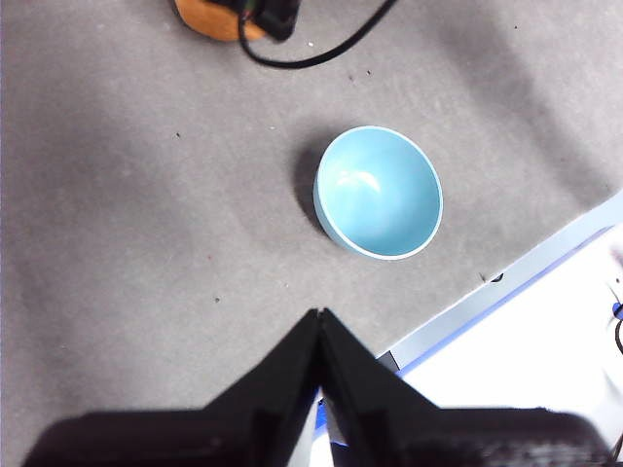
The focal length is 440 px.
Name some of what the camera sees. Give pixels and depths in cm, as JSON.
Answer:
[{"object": "potato", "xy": [209, 21], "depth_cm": 38.6}, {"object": "empty bowl", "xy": [379, 191], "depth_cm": 42.9}]

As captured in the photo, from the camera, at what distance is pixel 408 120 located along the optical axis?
477mm

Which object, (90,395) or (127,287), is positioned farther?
(127,287)

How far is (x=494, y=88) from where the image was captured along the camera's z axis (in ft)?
1.75

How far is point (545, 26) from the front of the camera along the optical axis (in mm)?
598

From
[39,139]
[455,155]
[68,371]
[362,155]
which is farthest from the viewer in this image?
[455,155]

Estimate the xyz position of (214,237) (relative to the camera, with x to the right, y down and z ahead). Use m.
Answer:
(-0.088, 0.003, 0.374)

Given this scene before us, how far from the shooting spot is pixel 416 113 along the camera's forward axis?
0.48 metres

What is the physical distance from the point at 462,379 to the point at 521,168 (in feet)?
0.83

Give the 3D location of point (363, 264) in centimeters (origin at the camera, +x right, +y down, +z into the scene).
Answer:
(4.2, 2.8, 41.8)

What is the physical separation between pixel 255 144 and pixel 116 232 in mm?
142

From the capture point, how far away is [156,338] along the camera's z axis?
13.38 inches

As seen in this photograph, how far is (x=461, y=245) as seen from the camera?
46.2cm

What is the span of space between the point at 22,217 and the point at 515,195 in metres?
0.48

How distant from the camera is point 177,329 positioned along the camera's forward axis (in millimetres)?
347

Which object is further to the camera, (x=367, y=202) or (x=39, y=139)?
(x=367, y=202)

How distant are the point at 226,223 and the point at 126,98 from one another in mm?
134

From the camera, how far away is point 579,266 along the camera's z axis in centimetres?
51.5
